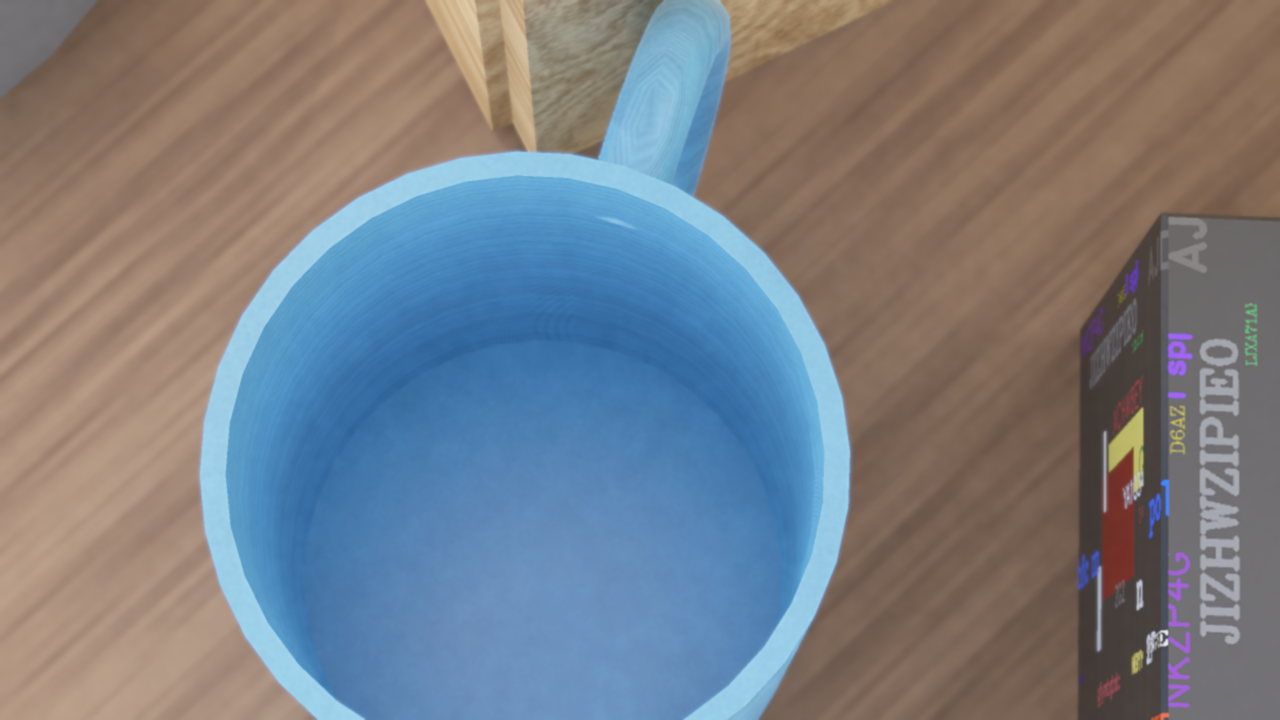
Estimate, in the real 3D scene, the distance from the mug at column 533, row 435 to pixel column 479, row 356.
15 mm
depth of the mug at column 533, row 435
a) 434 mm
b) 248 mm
a
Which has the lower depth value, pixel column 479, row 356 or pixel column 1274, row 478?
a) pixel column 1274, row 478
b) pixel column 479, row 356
a
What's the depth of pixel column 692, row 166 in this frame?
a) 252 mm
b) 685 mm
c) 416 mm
c
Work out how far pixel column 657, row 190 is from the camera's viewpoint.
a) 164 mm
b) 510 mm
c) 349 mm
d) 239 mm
c
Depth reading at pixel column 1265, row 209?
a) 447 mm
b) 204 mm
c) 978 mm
a
